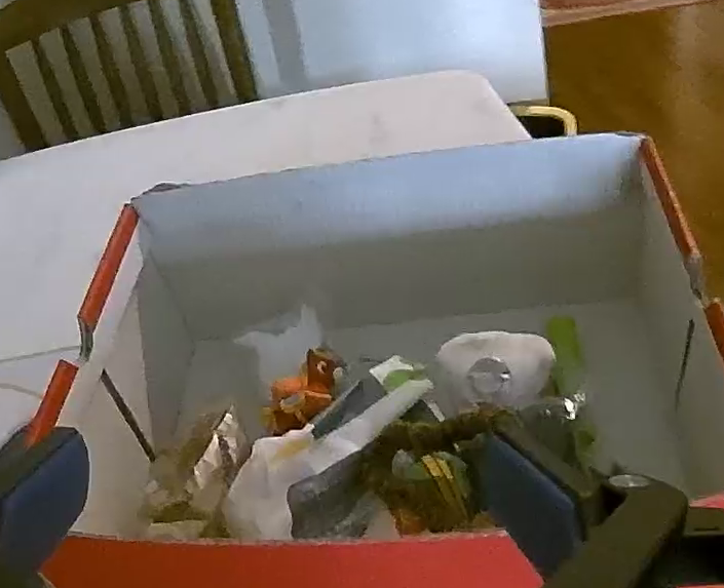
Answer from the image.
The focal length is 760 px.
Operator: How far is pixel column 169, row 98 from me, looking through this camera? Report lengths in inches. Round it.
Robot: About 50 in from the camera.
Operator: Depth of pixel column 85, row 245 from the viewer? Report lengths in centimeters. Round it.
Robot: The depth is 56 cm.
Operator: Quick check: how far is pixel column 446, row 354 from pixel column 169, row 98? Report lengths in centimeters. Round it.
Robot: Roughly 106 cm.
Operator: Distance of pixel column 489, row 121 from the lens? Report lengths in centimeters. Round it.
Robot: Estimated at 59 cm.
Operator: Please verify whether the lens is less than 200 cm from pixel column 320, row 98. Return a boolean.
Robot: true
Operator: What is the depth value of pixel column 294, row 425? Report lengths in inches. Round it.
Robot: About 14 in from the camera.
